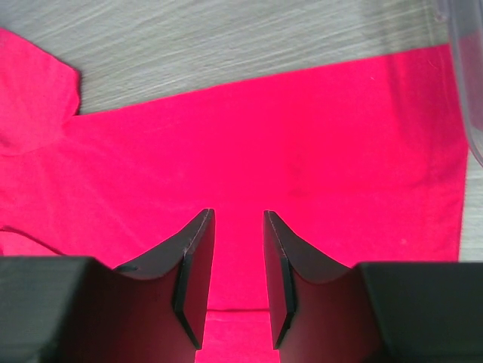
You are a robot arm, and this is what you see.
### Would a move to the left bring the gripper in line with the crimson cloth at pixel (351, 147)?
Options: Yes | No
No

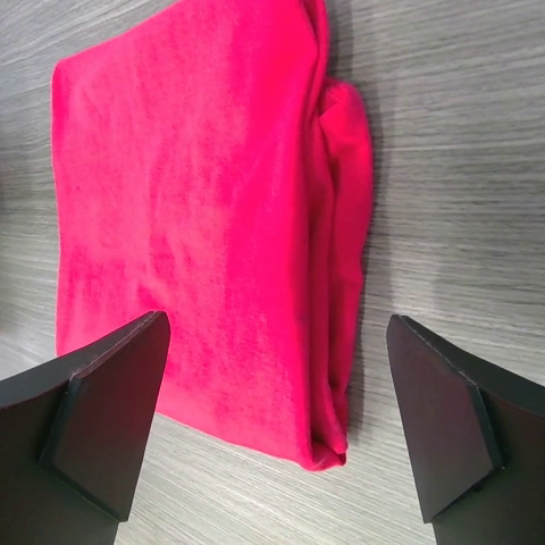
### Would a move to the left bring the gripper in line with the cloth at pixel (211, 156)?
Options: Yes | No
Yes

